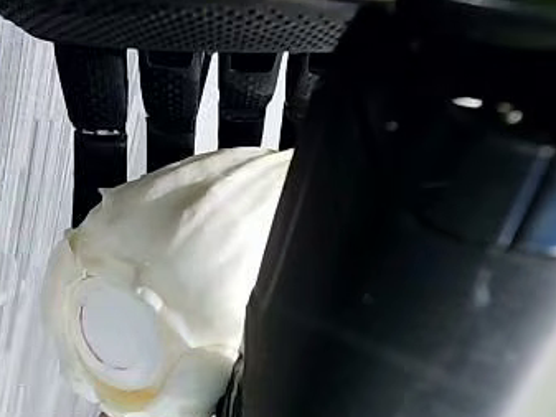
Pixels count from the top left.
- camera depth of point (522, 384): 2 inches
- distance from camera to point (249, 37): 3 inches
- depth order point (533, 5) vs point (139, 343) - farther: Point (139, 343)
